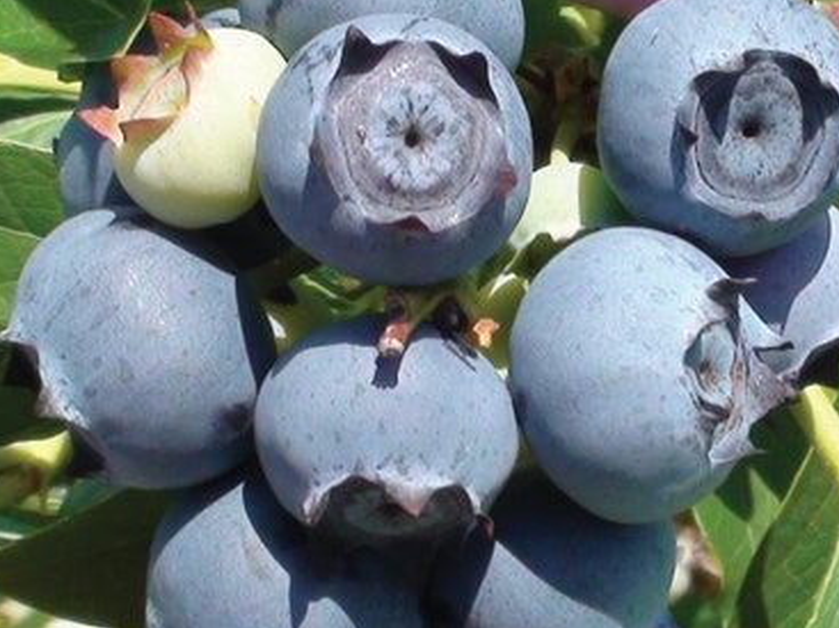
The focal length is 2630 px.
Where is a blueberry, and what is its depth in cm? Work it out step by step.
Pixel: (638, 373)
Endpoints: (616, 227), (659, 517)
Apparent size = sqrt((659 - 616)^2 + (517 - 227)^2) = 293 px
True size: about 1.6 cm
Depth = focal length * true size / apparent size = 2630 * 1.6 / 293 = 14.4 cm
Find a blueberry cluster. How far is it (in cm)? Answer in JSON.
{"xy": [403, 215], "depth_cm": 14.2}
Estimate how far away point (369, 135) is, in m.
0.142
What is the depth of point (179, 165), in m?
0.149
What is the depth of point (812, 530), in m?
0.196
